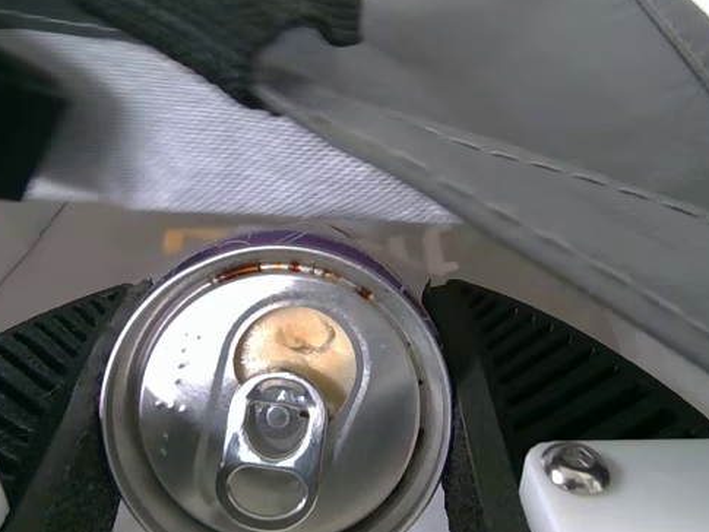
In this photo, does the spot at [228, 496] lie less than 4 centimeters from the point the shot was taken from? No.
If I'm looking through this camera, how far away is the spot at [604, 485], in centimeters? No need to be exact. 6 centimeters.
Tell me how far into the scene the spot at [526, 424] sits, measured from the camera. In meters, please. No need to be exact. 0.08 meters.
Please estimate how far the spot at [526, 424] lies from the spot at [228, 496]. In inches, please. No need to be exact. 2 inches.
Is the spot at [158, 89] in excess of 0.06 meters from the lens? Yes.
